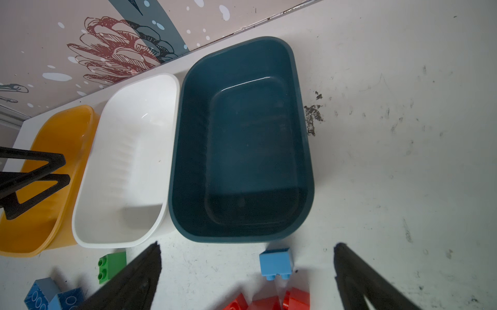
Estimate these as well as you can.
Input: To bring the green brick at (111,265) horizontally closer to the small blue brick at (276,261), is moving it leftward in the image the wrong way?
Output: yes
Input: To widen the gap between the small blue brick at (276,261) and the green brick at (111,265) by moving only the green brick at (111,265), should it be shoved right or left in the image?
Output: left
